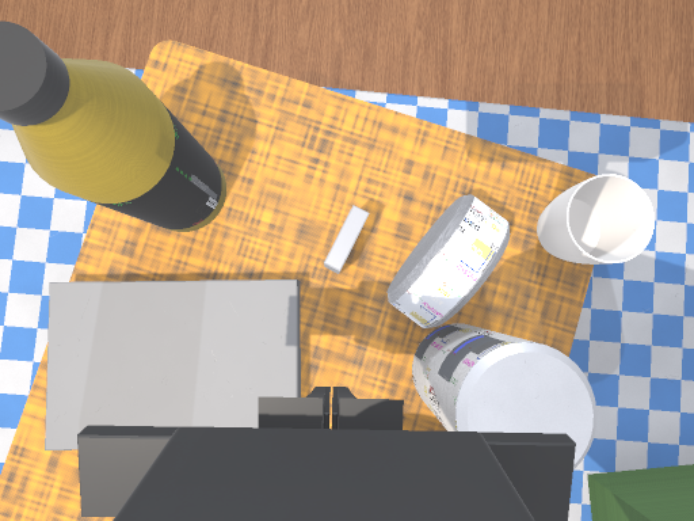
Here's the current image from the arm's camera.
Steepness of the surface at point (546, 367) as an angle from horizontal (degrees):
0 degrees
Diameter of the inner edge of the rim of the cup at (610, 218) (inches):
2 inches
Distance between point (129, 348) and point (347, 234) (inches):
6 inches
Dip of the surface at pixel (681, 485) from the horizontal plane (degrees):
90 degrees
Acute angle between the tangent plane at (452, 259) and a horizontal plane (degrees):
8 degrees
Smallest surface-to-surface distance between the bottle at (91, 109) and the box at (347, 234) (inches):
3 inches
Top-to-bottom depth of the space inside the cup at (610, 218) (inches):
2 inches
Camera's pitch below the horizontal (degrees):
86 degrees
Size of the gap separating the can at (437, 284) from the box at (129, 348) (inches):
2 inches
